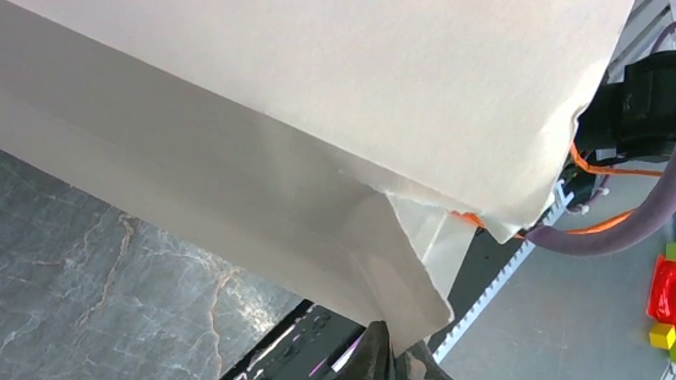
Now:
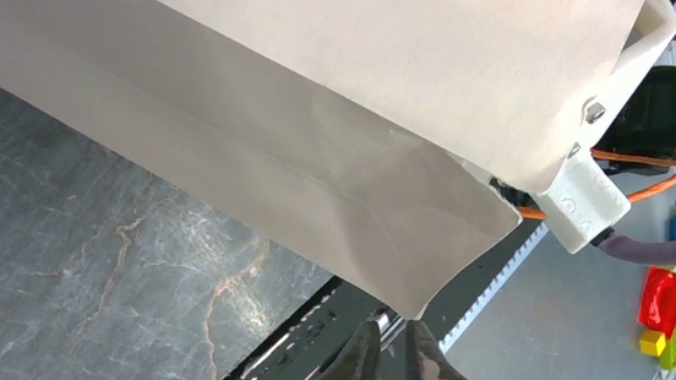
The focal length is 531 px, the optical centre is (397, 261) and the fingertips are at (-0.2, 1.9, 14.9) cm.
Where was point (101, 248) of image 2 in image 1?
[103, 237]
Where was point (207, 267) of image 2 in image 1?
[211, 257]
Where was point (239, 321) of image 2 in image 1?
[244, 312]
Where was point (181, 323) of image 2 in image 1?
[186, 313]
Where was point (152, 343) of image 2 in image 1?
[156, 334]
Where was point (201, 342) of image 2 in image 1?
[206, 333]
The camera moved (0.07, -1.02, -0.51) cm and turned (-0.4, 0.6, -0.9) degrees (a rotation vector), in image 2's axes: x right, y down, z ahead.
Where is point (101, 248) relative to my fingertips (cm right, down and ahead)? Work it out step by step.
Match in image 1: (103, 237)
Lens distortion: small
With the camera's turn undone = (103, 237) rotated by (0.4, -0.6, 0.9) degrees = (96, 228)
Shift in y = 228 − 248 = -20 px
Pixels from centre = 228 − 261 = -33 px
Depth = (focal length × move down − pixels from centre × move ahead) ÷ shift = (531 × (-1.02) − (-33) × (-0.51)) ÷ (-20) = (-541.62 − 16.83) ÷ (-20) = -558.45 ÷ (-20) = 27.9 cm
Right of the camera = (x − centre x) × depth ÷ focal length = (101 − 397) × 27.9 ÷ 531 = -15.6 cm
Down from the camera = (y − centre y) × depth ÷ focal length = (248 − 261) × 27.9 ÷ 531 = -0.7 cm
Offset = (right, down, depth) − fingertips = (-15.6, -0.7, 27.9) − (-0.2, 1.9, 14.9) = (-15.4, -2.6, 13.0) cm
Between the fingers? no
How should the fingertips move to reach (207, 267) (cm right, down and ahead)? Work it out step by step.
Match in image 1: (211, 257)
Lens distortion: small
With the camera's turn undone = (211, 257) rotated by (0.4, -0.6, 0.9) degrees = (205, 250)
Shift in y = 250 − 267 = -17 px
Pixels from centre = 250 − 261 = -11 px
Depth = (focal length × move down − pixels from centre × move ahead) ÷ shift = (531 × (-1.02) − (-11) × (-0.51)) ÷ (-17) = (-541.62 − 5.61) ÷ (-17) = -547.23 ÷ (-17) = 32.2 cm
Right of the camera = (x − centre x) × depth ÷ focal length = (207 − 397) × 32.2 ÷ 531 = -11.5 cm
Down from the camera = (y − centre y) × depth ÷ focal length = (267 − 261) × 32.2 ÷ 531 = 0.4 cm
Offset = (right, down, depth) − fingertips = (-11.5, 0.4, 32.2) − (-0.2, 1.9, 14.9) = (-11.3, -1.5, 17.3) cm
Between the fingers? no
